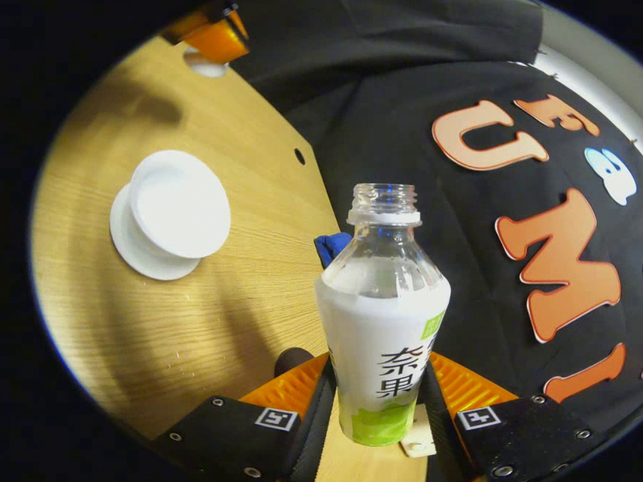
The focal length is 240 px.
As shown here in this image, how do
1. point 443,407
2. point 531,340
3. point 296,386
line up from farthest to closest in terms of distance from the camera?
point 531,340, point 296,386, point 443,407

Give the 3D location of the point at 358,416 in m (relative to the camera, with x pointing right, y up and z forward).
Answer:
(0.014, -0.122, 0.105)

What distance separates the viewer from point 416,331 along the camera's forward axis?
78 mm

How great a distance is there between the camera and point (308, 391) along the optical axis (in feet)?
0.302

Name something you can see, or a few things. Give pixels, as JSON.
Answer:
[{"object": "water bottle", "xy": [381, 310]}, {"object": "teacup", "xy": [179, 204]}, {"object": "lid", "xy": [205, 67]}]

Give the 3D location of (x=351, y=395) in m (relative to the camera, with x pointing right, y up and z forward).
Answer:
(0.011, -0.095, 0.101)

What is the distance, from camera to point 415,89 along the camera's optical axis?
621 mm

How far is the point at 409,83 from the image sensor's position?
2.064 ft

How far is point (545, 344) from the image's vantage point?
31.8cm

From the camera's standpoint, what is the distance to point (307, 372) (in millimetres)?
113

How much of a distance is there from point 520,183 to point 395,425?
26.58 inches

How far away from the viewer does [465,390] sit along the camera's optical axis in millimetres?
71

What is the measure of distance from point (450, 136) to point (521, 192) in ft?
0.949

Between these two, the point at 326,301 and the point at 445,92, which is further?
the point at 445,92

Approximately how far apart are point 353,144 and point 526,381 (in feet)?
3.161

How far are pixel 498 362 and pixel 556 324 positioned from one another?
0.191m

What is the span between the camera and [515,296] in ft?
1.329

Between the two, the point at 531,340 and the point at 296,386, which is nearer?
the point at 296,386
